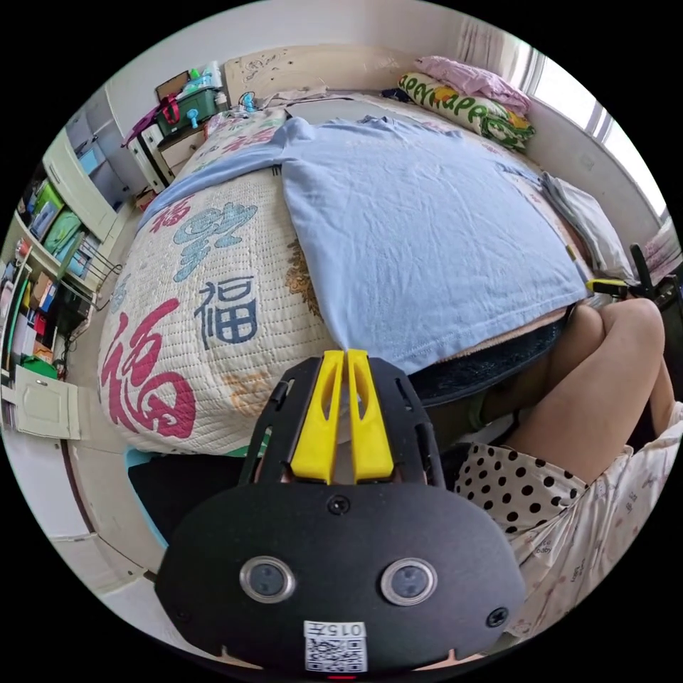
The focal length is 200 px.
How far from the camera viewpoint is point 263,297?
8.49 inches

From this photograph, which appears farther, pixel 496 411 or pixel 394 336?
pixel 496 411

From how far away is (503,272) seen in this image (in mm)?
219

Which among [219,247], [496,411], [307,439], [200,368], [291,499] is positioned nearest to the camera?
[291,499]

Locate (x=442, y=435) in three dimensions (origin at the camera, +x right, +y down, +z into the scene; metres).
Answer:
(0.360, 0.324, 0.658)

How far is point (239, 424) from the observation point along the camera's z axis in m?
0.22

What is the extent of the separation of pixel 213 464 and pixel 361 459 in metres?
0.34

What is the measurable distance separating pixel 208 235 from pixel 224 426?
298 millimetres

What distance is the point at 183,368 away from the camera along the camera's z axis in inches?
7.31

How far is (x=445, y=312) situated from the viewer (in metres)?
0.20

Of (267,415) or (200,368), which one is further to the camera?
(200,368)

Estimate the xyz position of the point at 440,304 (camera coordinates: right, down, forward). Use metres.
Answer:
(0.104, -0.048, 0.203)

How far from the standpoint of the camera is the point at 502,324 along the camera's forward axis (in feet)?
0.67

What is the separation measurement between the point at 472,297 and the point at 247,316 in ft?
0.86

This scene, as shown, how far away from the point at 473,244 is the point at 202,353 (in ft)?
1.25

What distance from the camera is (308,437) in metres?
0.07

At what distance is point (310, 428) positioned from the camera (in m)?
0.07

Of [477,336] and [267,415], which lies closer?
[267,415]

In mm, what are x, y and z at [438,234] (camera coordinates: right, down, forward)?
(127, -155, 231)

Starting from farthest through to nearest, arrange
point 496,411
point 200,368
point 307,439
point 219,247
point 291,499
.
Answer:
point 496,411
point 219,247
point 200,368
point 307,439
point 291,499

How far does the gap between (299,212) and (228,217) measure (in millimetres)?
145

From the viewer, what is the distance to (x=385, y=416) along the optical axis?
0.259ft

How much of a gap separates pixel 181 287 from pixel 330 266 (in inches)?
8.30
